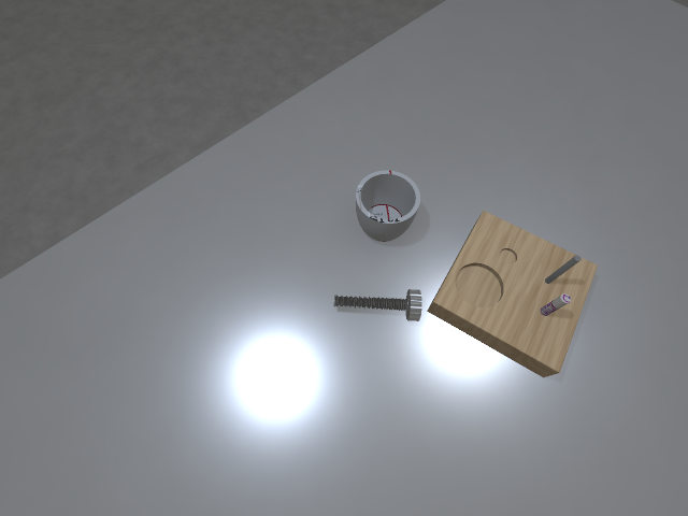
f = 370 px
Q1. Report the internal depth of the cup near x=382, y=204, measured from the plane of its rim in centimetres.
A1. about 4.5 cm

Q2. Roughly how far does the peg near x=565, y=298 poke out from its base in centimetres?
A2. about 3.4 cm

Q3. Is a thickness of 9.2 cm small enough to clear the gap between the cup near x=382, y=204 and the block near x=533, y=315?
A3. no

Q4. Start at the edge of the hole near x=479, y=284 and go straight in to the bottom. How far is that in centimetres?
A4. about 0.6 cm

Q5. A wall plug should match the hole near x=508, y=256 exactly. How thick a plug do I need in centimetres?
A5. about 1.7 cm

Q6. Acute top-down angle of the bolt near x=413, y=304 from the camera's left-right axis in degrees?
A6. about 3 deg

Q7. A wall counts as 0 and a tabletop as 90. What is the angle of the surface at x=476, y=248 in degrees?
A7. about 90 deg

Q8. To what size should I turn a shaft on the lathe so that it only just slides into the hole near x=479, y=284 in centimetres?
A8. about 4.4 cm

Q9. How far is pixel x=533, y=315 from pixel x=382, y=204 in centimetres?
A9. about 18.2 cm

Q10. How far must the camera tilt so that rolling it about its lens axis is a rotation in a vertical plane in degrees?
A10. about 64 deg

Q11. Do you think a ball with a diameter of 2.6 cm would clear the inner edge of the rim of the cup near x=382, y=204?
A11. yes

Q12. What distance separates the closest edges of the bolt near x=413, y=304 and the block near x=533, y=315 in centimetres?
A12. about 1.0 cm

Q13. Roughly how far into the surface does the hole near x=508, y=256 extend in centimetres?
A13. about 0.4 cm

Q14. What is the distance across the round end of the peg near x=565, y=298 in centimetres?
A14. about 0.8 cm

